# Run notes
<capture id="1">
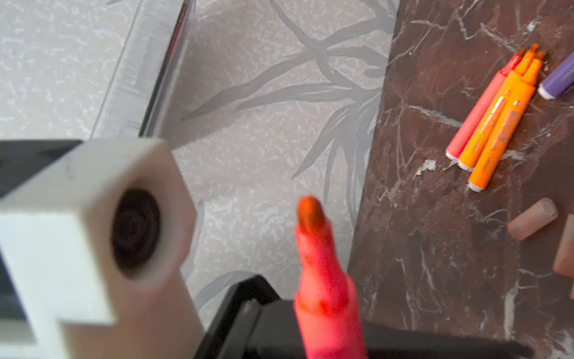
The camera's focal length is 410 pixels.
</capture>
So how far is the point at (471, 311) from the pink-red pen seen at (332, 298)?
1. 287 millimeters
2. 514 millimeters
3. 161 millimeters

1

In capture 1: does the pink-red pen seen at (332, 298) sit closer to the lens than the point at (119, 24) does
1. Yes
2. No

1

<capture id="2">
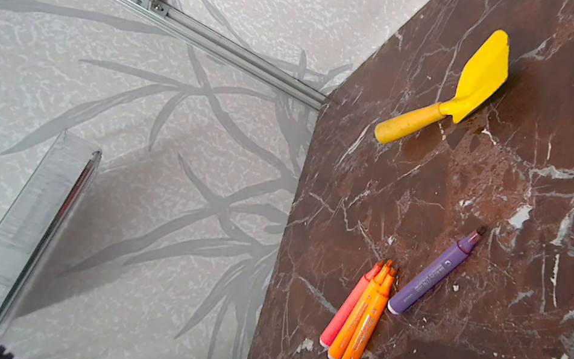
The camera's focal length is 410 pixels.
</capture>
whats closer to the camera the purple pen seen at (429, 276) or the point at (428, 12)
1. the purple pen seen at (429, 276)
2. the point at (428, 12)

1

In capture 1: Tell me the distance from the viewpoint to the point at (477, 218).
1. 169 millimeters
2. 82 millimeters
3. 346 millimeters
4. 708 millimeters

3

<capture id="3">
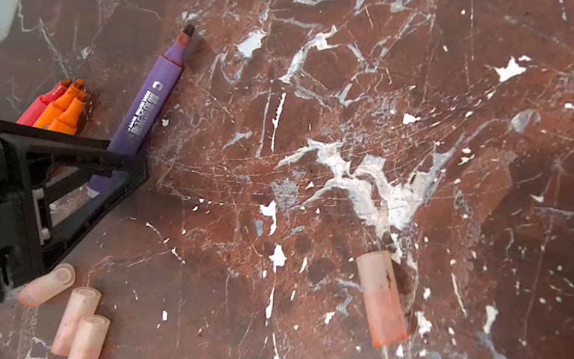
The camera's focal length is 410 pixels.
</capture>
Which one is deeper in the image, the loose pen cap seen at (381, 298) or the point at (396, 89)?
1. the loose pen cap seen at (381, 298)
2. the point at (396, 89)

2

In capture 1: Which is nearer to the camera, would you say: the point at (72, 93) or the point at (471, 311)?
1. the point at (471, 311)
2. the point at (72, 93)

1

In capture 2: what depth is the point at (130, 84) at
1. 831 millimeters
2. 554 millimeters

1

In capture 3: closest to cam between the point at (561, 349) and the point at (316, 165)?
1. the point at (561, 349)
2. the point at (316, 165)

1

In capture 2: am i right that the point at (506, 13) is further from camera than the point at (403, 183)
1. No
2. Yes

1

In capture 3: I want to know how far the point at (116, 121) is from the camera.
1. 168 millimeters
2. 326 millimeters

2

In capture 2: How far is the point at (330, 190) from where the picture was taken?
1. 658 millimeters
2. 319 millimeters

1

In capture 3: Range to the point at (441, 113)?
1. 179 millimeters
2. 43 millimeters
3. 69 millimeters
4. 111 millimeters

1

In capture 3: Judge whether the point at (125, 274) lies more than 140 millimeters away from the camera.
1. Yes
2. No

1

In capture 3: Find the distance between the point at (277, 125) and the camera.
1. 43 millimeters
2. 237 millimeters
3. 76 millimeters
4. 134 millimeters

2

